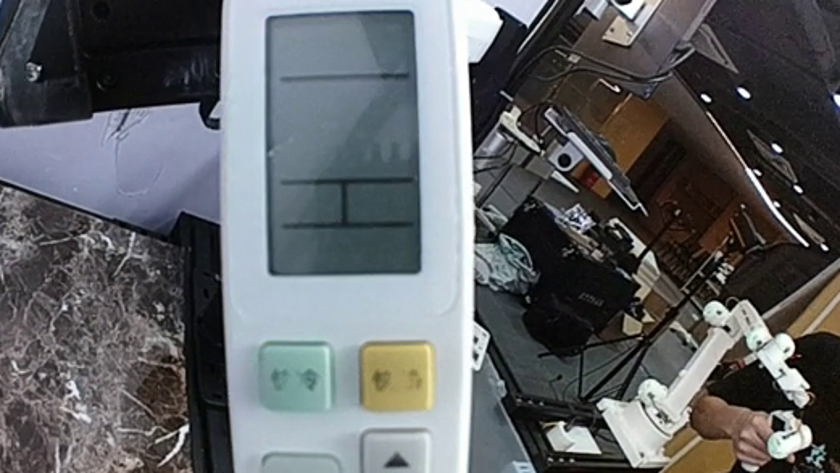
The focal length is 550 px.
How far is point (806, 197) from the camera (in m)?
3.730
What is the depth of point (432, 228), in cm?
7.5
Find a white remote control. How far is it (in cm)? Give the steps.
Location: (347, 221)
Endpoints: (225, 299), (473, 295)
Size in pixels = √((473 - 225)² + (299 - 295)²) = 248 px
True size ≈ 3.5 cm
Distance = focal length · true size / size in pixels = 550 · 3.5 / 248 = 7.8 cm
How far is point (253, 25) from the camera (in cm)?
7.5
